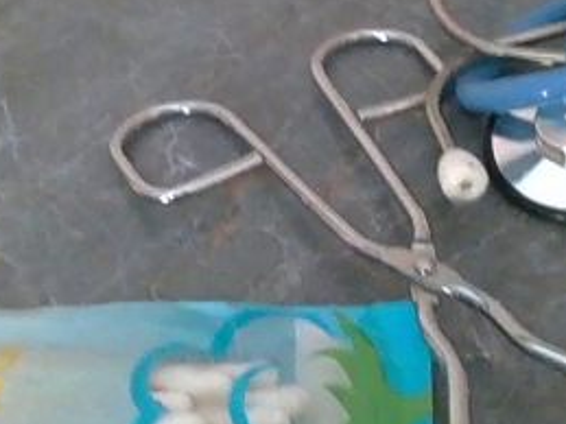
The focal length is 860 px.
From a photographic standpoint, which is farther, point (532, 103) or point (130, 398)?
point (532, 103)

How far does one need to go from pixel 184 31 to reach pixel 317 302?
0.423ft

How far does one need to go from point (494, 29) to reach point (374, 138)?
0.220 ft

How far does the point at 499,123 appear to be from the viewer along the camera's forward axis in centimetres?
23.0

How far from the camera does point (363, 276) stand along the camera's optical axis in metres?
0.216

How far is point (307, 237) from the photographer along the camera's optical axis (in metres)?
0.228

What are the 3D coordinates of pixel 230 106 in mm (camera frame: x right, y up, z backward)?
(-17, 34, -267)

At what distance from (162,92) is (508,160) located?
0.114 metres

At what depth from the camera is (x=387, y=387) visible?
18.4 cm

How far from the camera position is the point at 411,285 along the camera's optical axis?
0.202 meters

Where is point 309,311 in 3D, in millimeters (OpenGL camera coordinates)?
(6, -22, -199)

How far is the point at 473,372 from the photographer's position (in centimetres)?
19.1

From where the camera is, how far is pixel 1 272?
23.3cm

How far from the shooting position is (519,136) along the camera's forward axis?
0.226 metres

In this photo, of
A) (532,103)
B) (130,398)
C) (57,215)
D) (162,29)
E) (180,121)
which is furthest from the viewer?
(162,29)

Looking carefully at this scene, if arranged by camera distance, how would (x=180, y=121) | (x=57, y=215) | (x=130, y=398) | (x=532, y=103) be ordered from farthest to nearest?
(x=180, y=121) > (x=57, y=215) > (x=532, y=103) > (x=130, y=398)

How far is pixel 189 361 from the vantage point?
0.620 ft

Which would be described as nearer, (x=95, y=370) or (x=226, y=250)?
(x=95, y=370)

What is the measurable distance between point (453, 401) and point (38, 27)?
216 millimetres

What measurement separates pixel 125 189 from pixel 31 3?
11.8cm

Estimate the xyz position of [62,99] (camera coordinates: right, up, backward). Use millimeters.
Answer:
(-74, 38, -281)

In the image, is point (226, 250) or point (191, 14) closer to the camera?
point (226, 250)

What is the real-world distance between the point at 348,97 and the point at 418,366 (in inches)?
3.95
